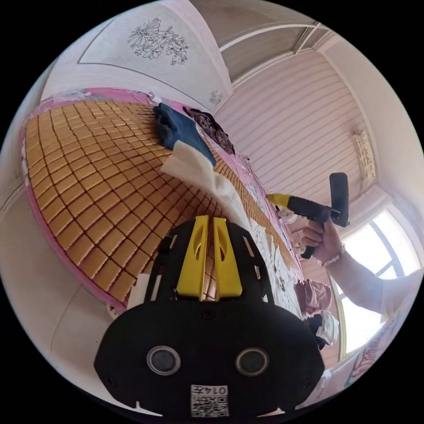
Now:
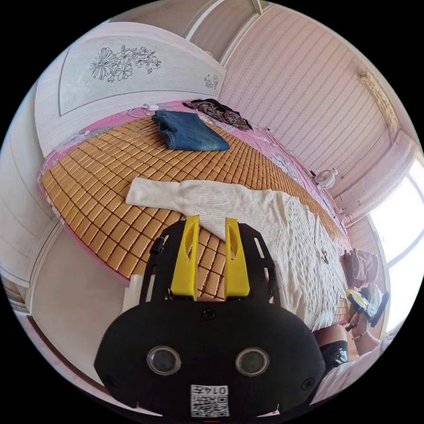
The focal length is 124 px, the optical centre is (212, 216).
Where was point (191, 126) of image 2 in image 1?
[186, 131]
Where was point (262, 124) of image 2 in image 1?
[244, 152]
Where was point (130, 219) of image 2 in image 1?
[104, 206]
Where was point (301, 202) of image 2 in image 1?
[266, 231]
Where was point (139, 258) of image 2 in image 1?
[106, 257]
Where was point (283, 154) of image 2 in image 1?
[256, 184]
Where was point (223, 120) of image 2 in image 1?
[213, 137]
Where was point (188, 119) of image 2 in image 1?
[185, 124]
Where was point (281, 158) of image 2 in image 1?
[253, 188]
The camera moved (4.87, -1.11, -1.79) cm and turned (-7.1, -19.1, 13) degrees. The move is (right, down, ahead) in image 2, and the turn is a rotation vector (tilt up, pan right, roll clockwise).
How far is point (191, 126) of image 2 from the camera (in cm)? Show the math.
Same point in image 1: (186, 131)
Lens distortion: too large to triangulate
Depth by eye ≈ 45.6 cm
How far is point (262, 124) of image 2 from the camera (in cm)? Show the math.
Same point in image 1: (244, 152)
Lens distortion: too large to triangulate
Depth by eye ≈ 143.3 cm
